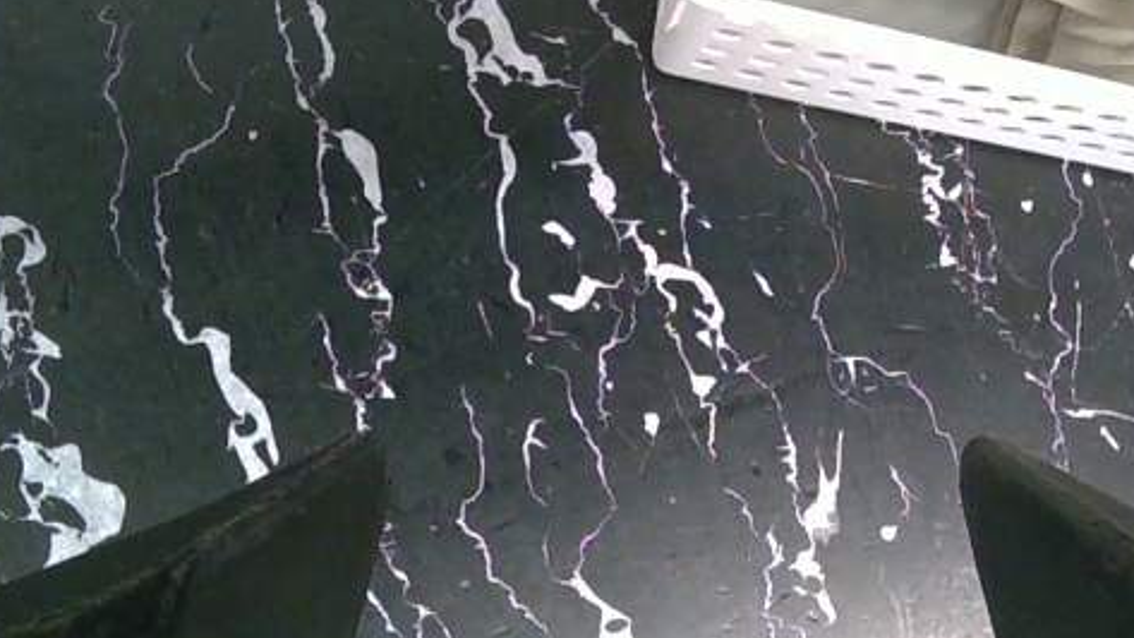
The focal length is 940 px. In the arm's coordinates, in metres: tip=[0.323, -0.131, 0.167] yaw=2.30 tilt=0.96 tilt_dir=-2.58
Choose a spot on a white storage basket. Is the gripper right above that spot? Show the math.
White storage basket: pixel (842, 37)
Where the gripper would land: (567, 429)
Offset right in the image ≈ 0.059 m
Offset up in the image ≈ 0.101 m
Image right, in the arm's axes = (cos(yaw), sin(yaw)) = (cos(2.30), sin(2.30)) = (-0.666, 0.746)
Image up, in the arm's axes = (-sin(yaw), cos(yaw)) = (-0.746, -0.666)
Move = offset right · image right + offset up · image up = 0.059 · (-0.666, 0.746) + 0.101 · (-0.746, -0.666) = (-0.115, -0.023) m
Goal = tip + move = (0.323, -0.131) + (-0.115, -0.023) = (0.208, -0.154) m
Length of the move = √((-0.115)² + (-0.023)²) = 0.117 m
Lined up (within 0.02 m)? 0.117 ≥ 0.02, so no
